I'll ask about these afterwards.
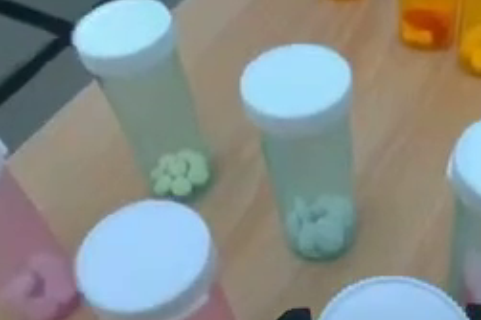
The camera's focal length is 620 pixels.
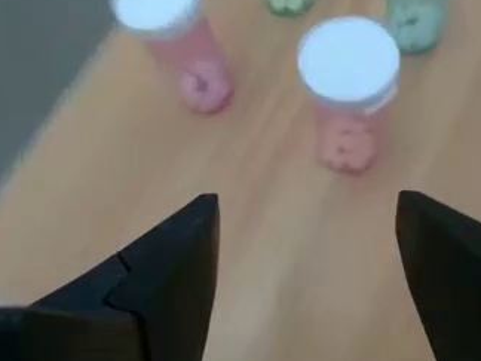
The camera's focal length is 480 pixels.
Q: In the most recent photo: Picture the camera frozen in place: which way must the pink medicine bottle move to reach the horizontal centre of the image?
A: left
